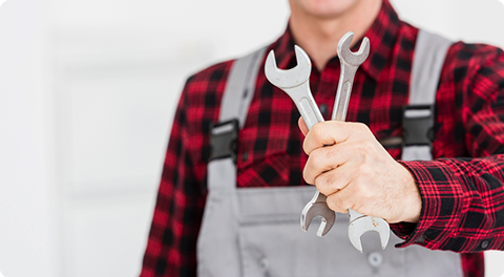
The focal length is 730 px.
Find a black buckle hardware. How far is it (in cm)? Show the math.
Location: (224, 140)
Edges: (221, 157), (228, 121)
Span in pixels = sqrt((228 - 221)^2 + (157 - 121)^2) = 37 px
True span ≈ 5.5 cm
Distance from the camera = focal length * true span / span in pixels = 730 * 5.5 / 37 = 108.5 cm
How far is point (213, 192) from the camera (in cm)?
105.1
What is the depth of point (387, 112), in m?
0.987
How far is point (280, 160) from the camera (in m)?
1.048
